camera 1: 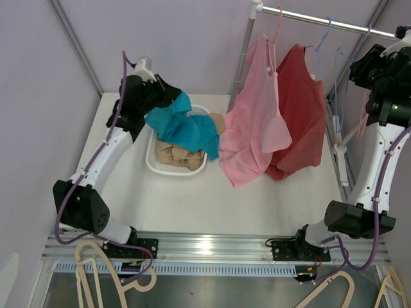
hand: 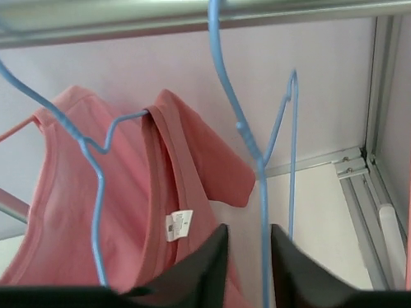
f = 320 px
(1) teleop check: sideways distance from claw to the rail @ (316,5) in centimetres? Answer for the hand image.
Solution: right 2.3
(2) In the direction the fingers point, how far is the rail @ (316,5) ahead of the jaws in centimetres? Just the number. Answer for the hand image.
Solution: 3.6
